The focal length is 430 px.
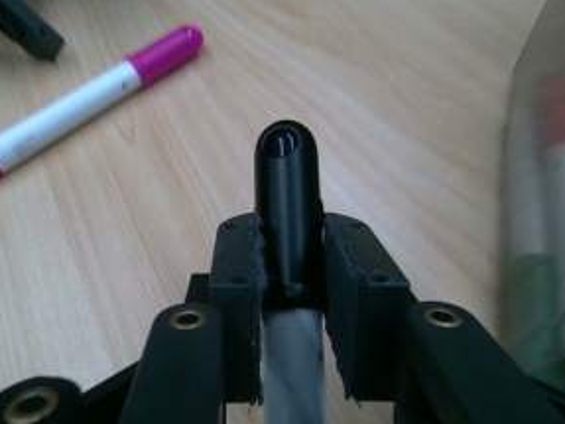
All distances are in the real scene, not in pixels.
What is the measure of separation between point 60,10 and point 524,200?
28.3 centimetres

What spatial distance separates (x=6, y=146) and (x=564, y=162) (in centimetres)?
23.5

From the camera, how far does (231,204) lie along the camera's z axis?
0.620 feet

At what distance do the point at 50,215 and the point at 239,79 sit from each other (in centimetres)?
12.0

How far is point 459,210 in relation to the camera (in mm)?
193

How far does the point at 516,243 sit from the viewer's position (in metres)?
0.168

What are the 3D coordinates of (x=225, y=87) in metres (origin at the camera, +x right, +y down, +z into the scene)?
(-0.031, -0.067, 0.230)

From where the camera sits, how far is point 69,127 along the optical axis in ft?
0.657

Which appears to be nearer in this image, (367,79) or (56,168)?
(56,168)

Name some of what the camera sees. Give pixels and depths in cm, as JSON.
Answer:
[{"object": "black-capped marker", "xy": [288, 194], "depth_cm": 10.7}, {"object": "magenta cap", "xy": [166, 56], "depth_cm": 22.3}]

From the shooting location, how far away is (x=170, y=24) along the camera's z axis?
26.1 centimetres

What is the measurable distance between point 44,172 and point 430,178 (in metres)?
0.180

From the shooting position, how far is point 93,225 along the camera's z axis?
0.179 m

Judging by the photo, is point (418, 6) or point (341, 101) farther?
point (418, 6)

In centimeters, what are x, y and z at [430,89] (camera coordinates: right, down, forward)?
(7.9, -6.5, 23.5)

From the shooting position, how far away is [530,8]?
0.923ft

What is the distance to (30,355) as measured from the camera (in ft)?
0.487
